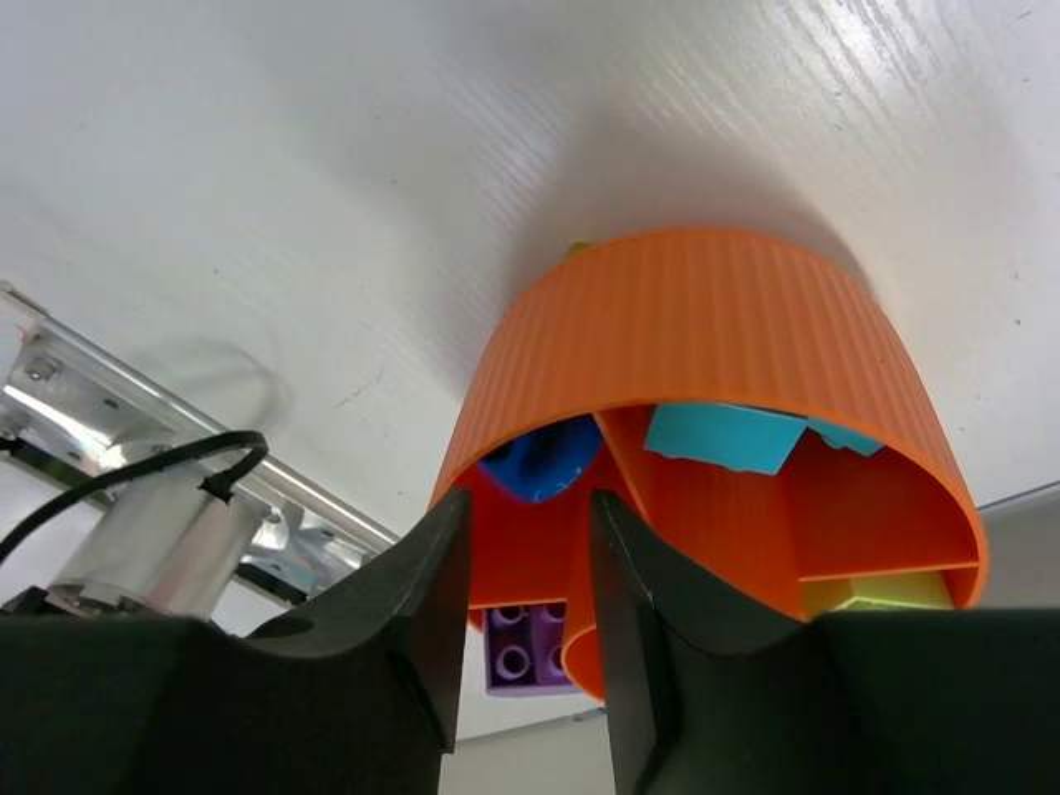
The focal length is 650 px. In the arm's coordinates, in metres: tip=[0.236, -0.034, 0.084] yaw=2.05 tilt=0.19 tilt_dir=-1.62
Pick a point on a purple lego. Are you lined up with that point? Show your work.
Purple lego: at (524, 633)
Where the gripper would land: (579, 264)
Gap right in the image ≈ -0.004 m
Gap up in the image ≈ -0.077 m
Image right, in the arm's axes = (cos(yaw), sin(yaw)) = (cos(2.05), sin(2.05)) = (-0.461, 0.887)
Image up, in the arm's axes = (-sin(yaw), cos(yaw)) = (-0.887, -0.461)
Move = gap right * image right + gap up * image up = -0.004 * (-0.461, 0.887) + (-0.077) * (-0.887, -0.461) = (0.070, 0.032) m
Goal = tip + move = (0.236, -0.034) + (0.070, 0.032) = (0.306, -0.002) m
Distance to move = sqrt(0.070^2 + 0.032^2) = 0.077 m
Lined up (within 0.02 m)? 0.077 >= 0.02, so no
